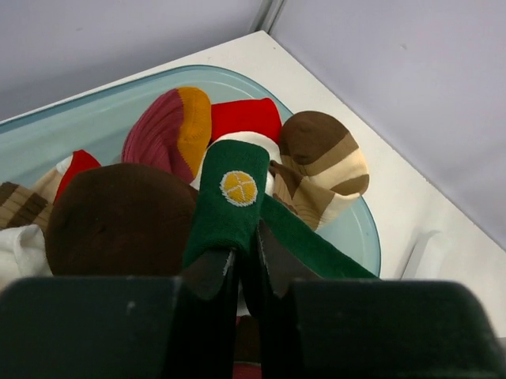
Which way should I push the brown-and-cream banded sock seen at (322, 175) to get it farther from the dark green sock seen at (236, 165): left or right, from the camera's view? Right.
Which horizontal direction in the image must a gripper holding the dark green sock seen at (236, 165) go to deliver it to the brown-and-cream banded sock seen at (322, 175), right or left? Right.
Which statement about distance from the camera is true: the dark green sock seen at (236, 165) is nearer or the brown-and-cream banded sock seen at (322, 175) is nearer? The dark green sock is nearer.
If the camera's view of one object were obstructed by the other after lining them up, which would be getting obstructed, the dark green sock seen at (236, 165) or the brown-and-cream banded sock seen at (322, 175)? The brown-and-cream banded sock.
